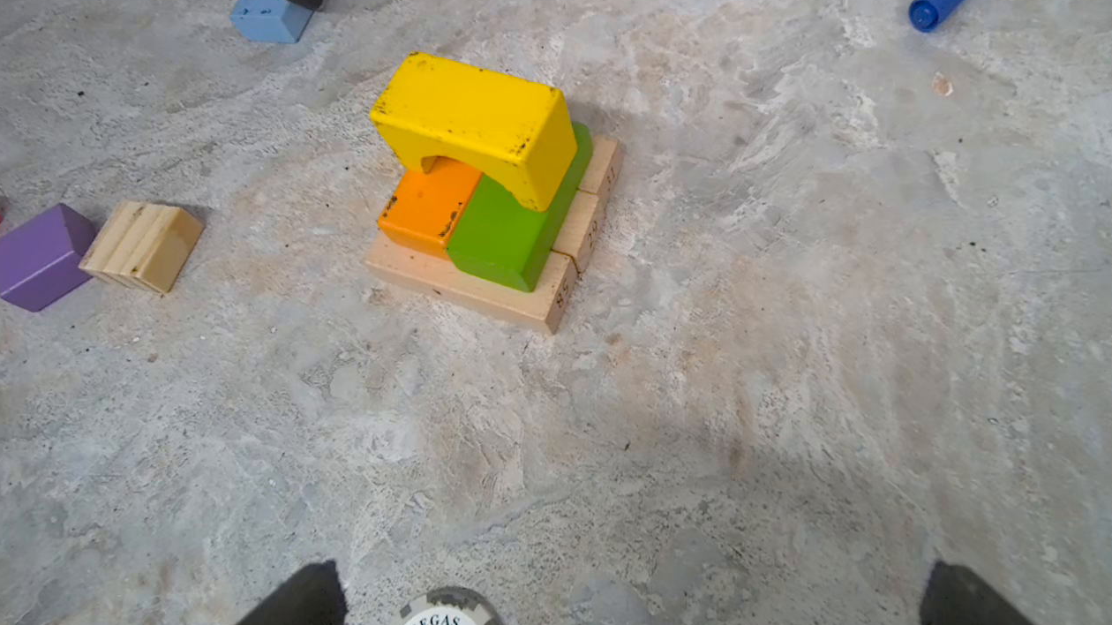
If the two objects switched spots, which would shift right in the camera's view, the blue block at column 270, row 10 or the purple cube at column 41, row 256?
a) the blue block
b) the purple cube
b
Taking x to grow rightward, would the offset dx = x_centre - x_object for the purple cube at column 41, row 256 be negative or positive?
a) positive
b) negative
a
